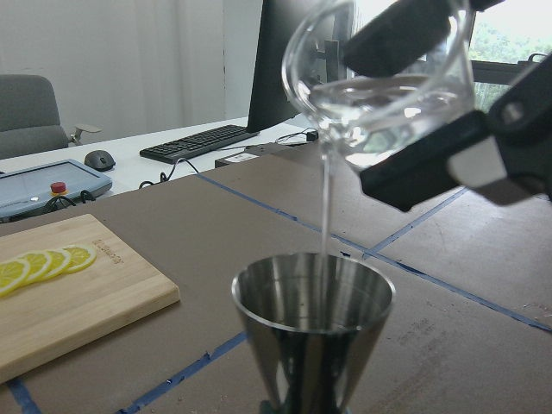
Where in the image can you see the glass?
[379, 78]

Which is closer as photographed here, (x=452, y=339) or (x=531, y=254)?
(x=452, y=339)

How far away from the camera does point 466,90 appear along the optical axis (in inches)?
6.40

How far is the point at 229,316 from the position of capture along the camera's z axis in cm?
40.9

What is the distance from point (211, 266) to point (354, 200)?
0.308 meters

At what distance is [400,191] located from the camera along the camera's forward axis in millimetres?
172

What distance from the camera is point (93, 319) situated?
0.373m

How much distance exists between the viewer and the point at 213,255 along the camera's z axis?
20.31 inches

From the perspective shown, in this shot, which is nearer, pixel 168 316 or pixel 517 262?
pixel 168 316

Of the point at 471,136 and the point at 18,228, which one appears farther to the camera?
the point at 18,228

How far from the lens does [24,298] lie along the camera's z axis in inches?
15.57

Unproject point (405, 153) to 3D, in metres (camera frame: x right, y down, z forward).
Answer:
(0.053, -0.023, 0.163)

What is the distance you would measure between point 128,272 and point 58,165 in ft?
2.367

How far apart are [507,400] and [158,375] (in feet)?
0.950

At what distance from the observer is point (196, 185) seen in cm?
73.3

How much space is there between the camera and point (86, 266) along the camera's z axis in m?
0.449

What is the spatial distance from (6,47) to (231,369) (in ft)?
7.907

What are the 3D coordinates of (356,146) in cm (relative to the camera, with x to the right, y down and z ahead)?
(3.6, -2.8, 18.0)
